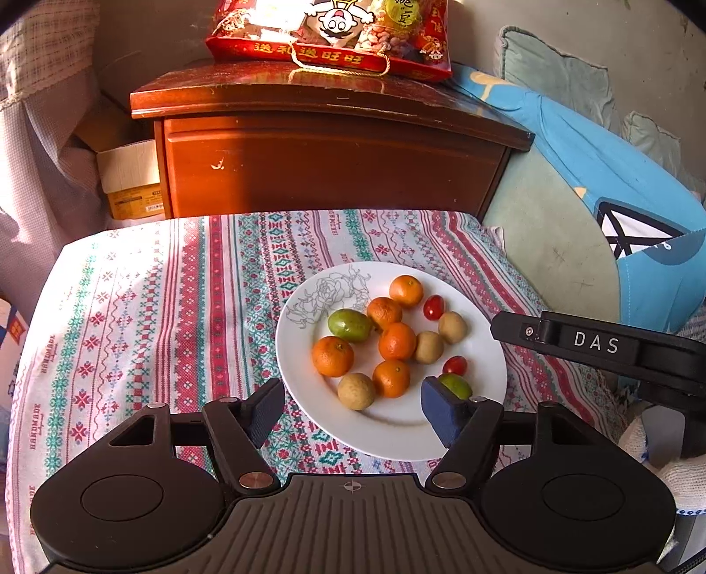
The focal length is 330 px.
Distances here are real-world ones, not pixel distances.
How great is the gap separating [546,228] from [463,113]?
0.181m

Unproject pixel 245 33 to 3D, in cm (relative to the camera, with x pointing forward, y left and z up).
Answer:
(35.0, 16.4, 40.9)

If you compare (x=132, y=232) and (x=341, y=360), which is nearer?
(x=341, y=360)

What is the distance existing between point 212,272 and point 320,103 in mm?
202

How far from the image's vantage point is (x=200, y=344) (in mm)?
251

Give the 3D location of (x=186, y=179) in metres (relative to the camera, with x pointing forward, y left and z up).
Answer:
(0.321, 0.191, 0.142)

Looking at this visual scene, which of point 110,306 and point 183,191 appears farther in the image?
point 183,191

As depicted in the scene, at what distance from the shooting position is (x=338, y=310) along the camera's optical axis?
28.8cm

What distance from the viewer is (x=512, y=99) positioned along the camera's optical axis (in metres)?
0.382

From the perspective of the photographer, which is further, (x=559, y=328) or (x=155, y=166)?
(x=155, y=166)

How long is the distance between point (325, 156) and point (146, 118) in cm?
20.7

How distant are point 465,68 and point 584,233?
1.372 ft

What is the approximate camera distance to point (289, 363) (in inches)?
9.51

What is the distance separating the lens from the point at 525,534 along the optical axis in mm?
41

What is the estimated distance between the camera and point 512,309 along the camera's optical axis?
34.4cm

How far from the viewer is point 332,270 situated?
319 millimetres

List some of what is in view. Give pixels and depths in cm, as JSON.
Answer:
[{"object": "plate", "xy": [487, 353], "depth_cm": 28.7}]

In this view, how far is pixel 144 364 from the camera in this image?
219mm
